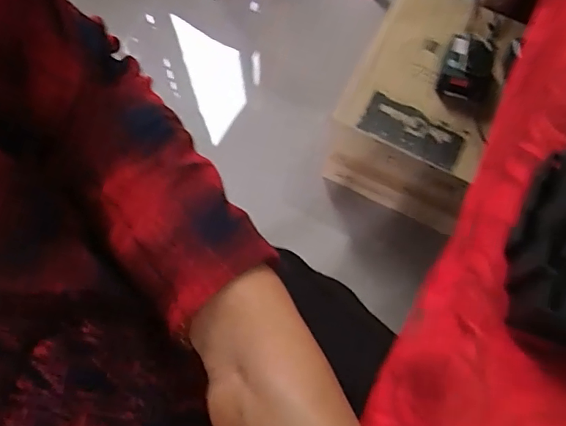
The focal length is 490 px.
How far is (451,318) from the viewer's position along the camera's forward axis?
35.1 cm

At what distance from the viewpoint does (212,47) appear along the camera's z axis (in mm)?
1843

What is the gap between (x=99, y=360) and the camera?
0.850ft

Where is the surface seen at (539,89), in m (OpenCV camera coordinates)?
(0.235, -0.113, 0.449)

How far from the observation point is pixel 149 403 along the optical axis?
0.907 ft

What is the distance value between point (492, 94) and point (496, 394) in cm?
56.8

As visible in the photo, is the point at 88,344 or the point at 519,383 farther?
the point at 519,383

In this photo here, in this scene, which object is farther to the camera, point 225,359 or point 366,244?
point 366,244

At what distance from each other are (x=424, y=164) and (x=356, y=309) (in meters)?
0.376

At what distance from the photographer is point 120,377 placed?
267 mm

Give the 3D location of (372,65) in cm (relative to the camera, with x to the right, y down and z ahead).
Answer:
(14.5, -23.8, 79.4)

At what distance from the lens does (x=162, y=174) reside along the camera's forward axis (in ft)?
0.834

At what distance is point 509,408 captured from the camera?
0.998 ft

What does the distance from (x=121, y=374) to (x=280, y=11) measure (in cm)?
150.4

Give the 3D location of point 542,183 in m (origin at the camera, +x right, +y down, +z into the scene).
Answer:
(0.188, -0.021, 0.354)

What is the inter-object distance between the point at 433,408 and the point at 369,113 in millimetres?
538

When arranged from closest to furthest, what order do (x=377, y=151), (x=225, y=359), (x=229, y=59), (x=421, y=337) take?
(x=225, y=359) < (x=421, y=337) < (x=377, y=151) < (x=229, y=59)

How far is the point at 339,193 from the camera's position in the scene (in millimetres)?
929

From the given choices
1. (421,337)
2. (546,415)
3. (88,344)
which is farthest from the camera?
(421,337)

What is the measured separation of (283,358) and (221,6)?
164.4 cm

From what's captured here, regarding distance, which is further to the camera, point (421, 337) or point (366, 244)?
point (366, 244)

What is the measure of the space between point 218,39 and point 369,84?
1.168 metres

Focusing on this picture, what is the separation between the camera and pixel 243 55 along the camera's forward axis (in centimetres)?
181.0
